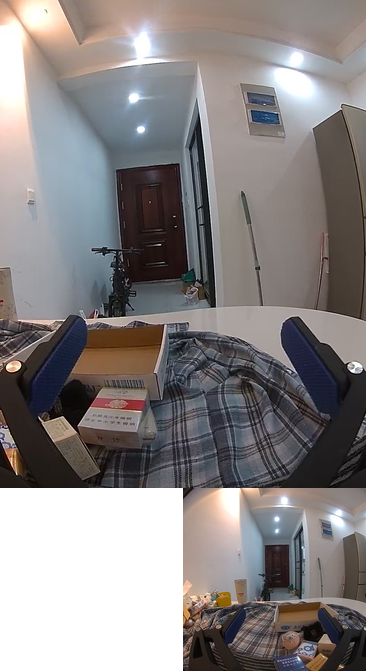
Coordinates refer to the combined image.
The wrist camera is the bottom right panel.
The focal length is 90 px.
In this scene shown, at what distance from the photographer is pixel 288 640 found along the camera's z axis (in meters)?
0.178

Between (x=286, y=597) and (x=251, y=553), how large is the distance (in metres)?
1.829

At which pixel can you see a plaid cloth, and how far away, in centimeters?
[257, 628], 29.5 centimeters

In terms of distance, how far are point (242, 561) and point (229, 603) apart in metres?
1.243

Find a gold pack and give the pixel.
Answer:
[317, 662]

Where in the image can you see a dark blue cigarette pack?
(289, 664)

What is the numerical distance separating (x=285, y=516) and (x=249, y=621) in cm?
253.7

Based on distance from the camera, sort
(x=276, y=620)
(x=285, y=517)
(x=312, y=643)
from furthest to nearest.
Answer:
(x=285, y=517), (x=276, y=620), (x=312, y=643)

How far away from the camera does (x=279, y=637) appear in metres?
0.240

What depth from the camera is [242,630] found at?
27.4cm

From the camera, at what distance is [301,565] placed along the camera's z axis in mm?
2580

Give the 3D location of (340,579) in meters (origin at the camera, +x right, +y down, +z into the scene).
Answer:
(1.498, -0.025, 1.544)

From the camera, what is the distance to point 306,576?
173.2cm

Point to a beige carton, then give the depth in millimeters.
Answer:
[325,643], 134 millimeters

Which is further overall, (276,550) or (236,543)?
(276,550)

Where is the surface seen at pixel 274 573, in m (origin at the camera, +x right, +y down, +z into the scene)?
(0.009, -0.306, 4.335)

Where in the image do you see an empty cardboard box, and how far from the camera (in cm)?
(300, 613), 39.5 cm

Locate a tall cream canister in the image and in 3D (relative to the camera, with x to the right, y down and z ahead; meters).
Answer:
(241, 590), at (-0.209, 0.070, 0.512)

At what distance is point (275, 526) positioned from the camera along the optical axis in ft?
8.697

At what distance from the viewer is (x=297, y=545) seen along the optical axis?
2.853 meters

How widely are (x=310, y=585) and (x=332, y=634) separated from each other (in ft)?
5.473

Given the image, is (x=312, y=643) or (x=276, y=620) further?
(x=276, y=620)

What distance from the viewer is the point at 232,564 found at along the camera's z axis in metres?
1.167
